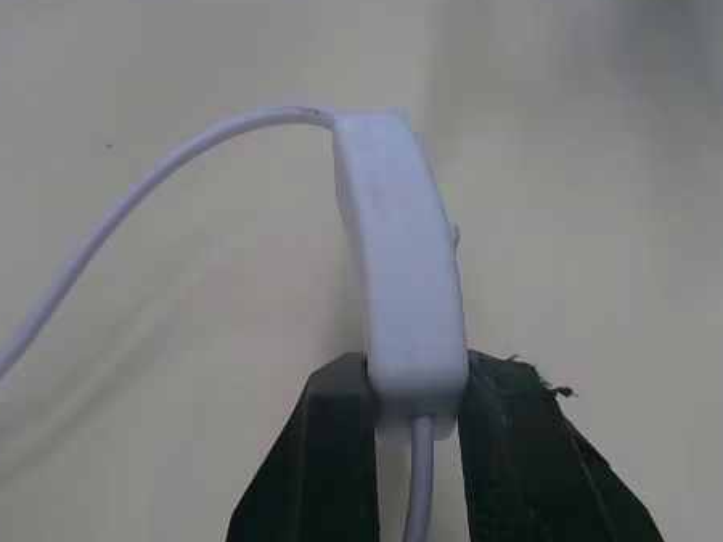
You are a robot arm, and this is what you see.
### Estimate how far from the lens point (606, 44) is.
About 25.3 cm.

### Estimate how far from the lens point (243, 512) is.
About 6.6 cm.

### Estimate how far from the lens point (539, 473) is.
About 6.6 cm.

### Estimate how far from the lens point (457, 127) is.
About 22.8 cm.

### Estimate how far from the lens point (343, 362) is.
About 8.8 cm.

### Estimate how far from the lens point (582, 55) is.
About 25.0 cm.

